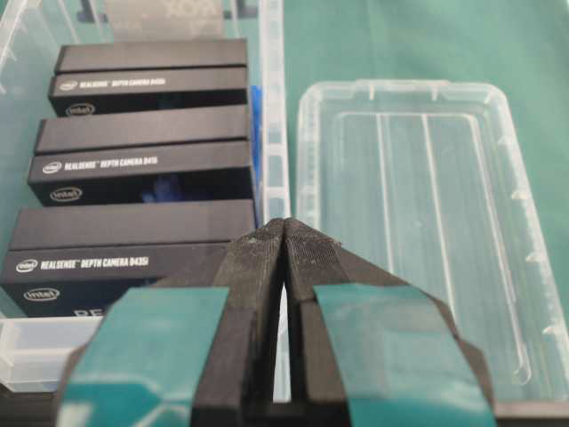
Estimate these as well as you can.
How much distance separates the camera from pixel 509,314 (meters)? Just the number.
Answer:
0.428
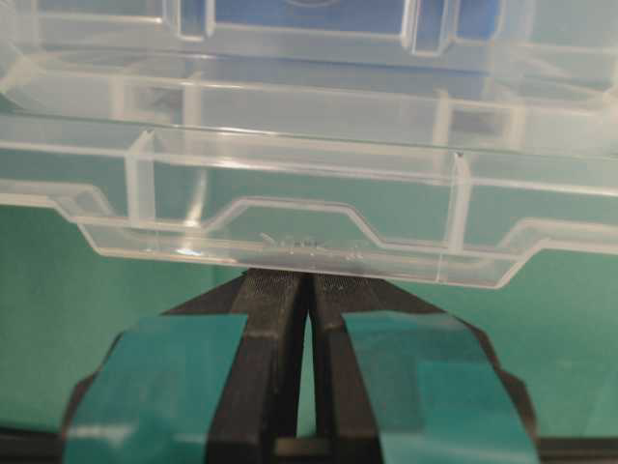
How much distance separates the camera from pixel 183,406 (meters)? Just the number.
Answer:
0.069
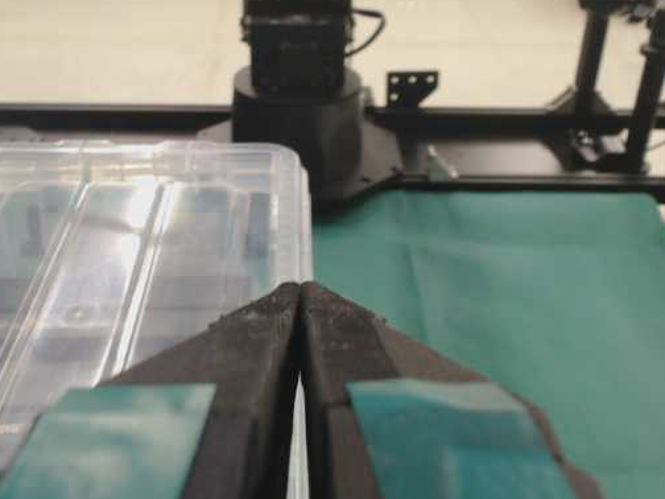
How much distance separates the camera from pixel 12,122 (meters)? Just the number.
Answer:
0.852
